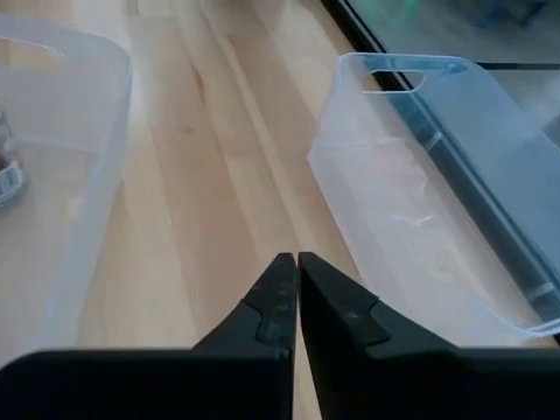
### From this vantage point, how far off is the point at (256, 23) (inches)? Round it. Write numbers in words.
sixteen inches

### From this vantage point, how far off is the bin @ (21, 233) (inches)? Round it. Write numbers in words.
eight inches

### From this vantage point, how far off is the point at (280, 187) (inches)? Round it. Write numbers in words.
eleven inches

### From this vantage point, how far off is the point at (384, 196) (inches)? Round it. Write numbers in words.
twelve inches

